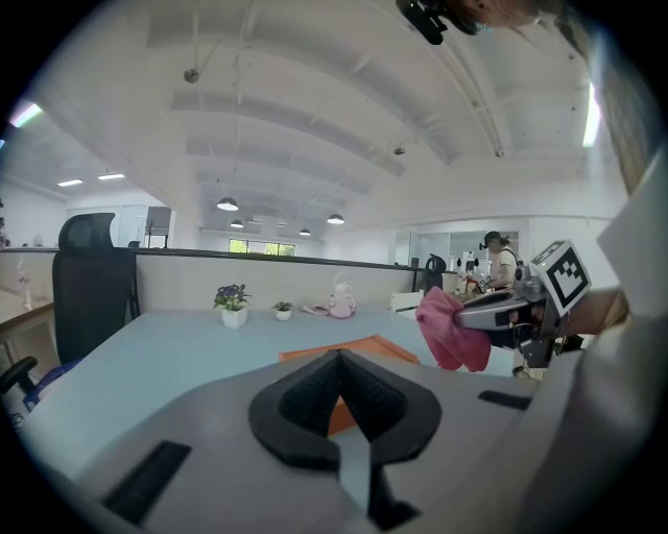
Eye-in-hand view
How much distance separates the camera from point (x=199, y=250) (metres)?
Estimated at 0.562m.
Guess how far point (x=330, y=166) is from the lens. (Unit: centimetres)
About 370.0cm from the camera.
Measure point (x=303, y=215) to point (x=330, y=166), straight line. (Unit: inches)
Straight line: 99.4in.
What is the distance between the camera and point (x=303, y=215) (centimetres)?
Somewhere near 587.7cm.
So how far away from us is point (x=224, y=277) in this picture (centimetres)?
Roughly 59.8cm from the viewpoint.
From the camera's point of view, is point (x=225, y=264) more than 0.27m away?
Yes.
